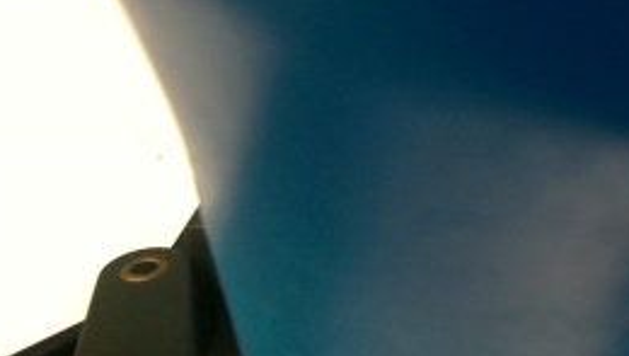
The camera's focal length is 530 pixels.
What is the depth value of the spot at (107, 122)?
235 mm

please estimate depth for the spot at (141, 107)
239 mm

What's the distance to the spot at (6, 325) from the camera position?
176 mm

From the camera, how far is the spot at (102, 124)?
234 mm

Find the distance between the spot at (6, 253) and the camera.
194 mm

